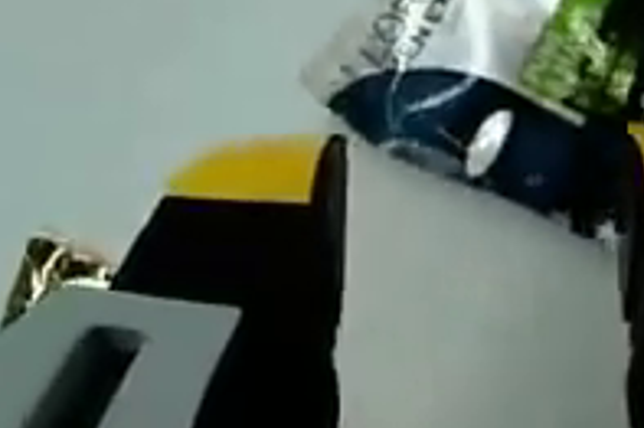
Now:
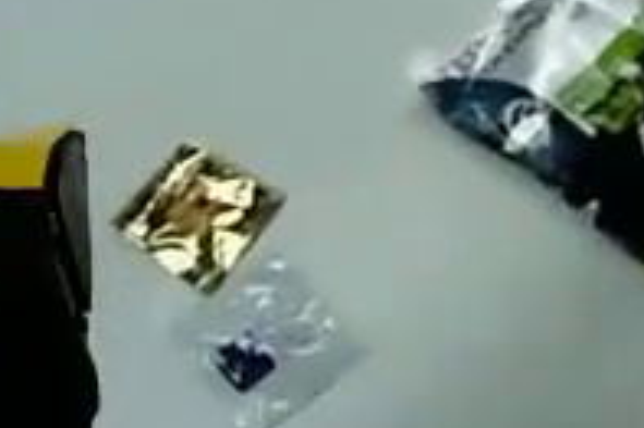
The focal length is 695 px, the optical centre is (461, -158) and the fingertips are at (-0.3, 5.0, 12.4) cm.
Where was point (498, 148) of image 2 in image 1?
[460, 173]
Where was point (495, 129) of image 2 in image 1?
[448, 145]
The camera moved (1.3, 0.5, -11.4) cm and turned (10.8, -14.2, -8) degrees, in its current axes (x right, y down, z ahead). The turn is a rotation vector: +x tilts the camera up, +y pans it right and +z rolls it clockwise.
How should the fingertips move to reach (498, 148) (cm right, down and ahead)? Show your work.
Same point in image 1: (460, 173)
Lens distortion: large, but it has little effect on this depth
Corrected for the turn = (460, 173) rotated by (-10.8, 14.2, 8) degrees = (582, 372)
Parallax in y = 372 - 148 = 224 px
Pixels from centre = 372 - (-158) = 530 px
Depth = (focal length · move down - pixels from centre · move ahead) / parallax = (695 · 0.5 - 530 · (-11.4)) / 224 = (347.5 - (-6042)) / 224 = 6389.5 / 224 = 28.5 cm
Right of the camera ≈ 1.6 cm
Down from the camera ≈ 13.5 cm
Offset = (right, down, depth) - fingertips = (1.6, 13.5, 28.5) - (-0.3, 5.0, 12.4) = (1.9, 8.5, 16.1) cm
Between the fingers? no
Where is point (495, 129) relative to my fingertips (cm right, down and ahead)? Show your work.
Same point in image 1: (448, 145)
Lens distortion: large, but it has little effect on this depth
Corrected for the turn = (448, 145) rotated by (-10.8, 14.2, 8) degrees = (573, 333)
Parallax in y = 333 - 129 = 204 px
Pixels from centre = 333 - (-158) = 491 px
Depth = (focal length · move down - pixels from centre · move ahead) / parallax = (695 · 0.5 - 491 · (-11.4)) / 204 = (347.5 - (-5597.4)) / 204 = 5944.9 / 204 = 29.1 cm
Right of the camera ≈ 1.5 cm
Down from the camera ≈ 12.8 cm
Offset = (right, down, depth) - fingertips = (1.5, 12.8, 29.1) - (-0.3, 5.0, 12.4) = (1.8, 7.8, 16.7) cm
Between the fingers? no
